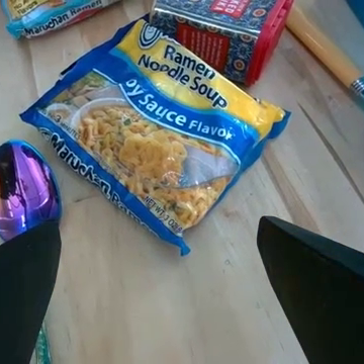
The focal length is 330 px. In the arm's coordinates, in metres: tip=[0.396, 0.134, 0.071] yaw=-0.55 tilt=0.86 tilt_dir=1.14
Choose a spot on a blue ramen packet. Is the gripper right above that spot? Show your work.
Blue ramen packet: pixel (154, 141)
Where the gripper would land: (178, 284)
Gap right in the picture ≈ -0.008 m
Gap up in the picture ≈ 0.071 m
Picture right, in the arm's axes = (cos(yaw), sin(yaw)) = (cos(-0.55), sin(-0.55)) = (0.853, -0.523)
Picture up, in the arm's axes = (-sin(yaw), cos(yaw)) = (0.523, 0.853)
Move = gap right × picture right + gap up × picture up = -0.008 × (0.853, -0.523) + 0.071 × (0.523, 0.853) = (0.030, 0.065) m
New position = tip + move = (0.396, 0.134) + (0.030, 0.065) = (0.426, 0.199) m
Length of the move = √(0.030² + 0.065²) = 0.072 m
Lined up (within 0.02 m)? 0.072 ≥ 0.02, so no
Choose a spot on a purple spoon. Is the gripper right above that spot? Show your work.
Purple spoon: pixel (25, 187)
Where the gripper would land: (178, 284)
Gap right in the picture ≈ -0.081 m
Gap up in the picture ≈ 0.049 m
Picture right, in the arm's axes = (cos(yaw), sin(yaw)) = (cos(-0.55), sin(-0.55)) = (0.853, -0.523)
Picture up, in the arm's axes = (-sin(yaw), cos(yaw)) = (0.523, 0.853)
Move = gap right × picture right + gap up × picture up = -0.081 × (0.853, -0.523) + 0.049 × (0.523, 0.853) = (-0.043, 0.084) m
New position = tip + move = (0.396, 0.134) + (-0.043, 0.084) = (0.353, 0.218) m
Length of the move = √((-0.043)² + 0.084²) = 0.094 m
Lined up (within 0.02 m)? 0.094 ≥ 0.02, so no
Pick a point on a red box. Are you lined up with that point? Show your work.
Red box: pixel (221, 29)
Where the gripper would land: (178, 284)
Gap right in the picture ≈ 0.037 m
Gap up in the picture ≈ 0.146 m
Picture right, in the arm's axes = (cos(yaw), sin(yaw)) = (cos(-0.55), sin(-0.55)) = (0.853, -0.523)
Picture up, in the arm's axes = (-sin(yaw), cos(yaw)) = (0.523, 0.853)
Move = gap right × picture right + gap up × picture up = 0.037 × (0.853, -0.523) + 0.146 × (0.523, 0.853) = (0.108, 0.105) m
New position = tip + move = (0.396, 0.134) + (0.108, 0.105) = (0.504, 0.239) m
Length of the move = √(0.108² + 0.105²) = 0.151 m
Lined up (within 0.02 m)? 0.151 ≥ 0.02, so no
